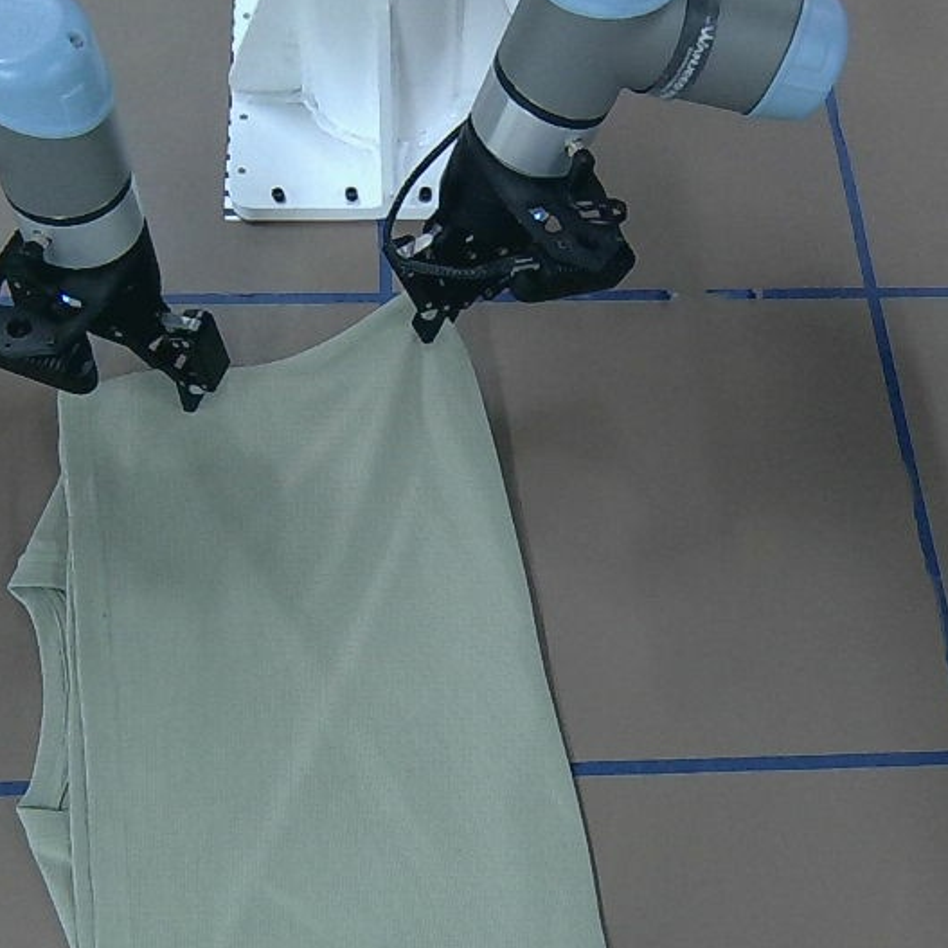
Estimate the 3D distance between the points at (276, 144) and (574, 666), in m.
0.53
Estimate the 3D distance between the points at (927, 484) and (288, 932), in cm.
58.1
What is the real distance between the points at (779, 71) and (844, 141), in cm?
42.8
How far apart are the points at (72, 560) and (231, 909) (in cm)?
27.2
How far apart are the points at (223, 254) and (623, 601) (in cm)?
43.9
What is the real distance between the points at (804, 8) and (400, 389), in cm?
36.6
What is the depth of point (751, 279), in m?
1.03
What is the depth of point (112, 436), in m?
0.93
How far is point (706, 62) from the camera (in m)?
0.70
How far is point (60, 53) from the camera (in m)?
0.63
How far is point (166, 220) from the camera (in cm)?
102.1
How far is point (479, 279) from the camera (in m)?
0.86
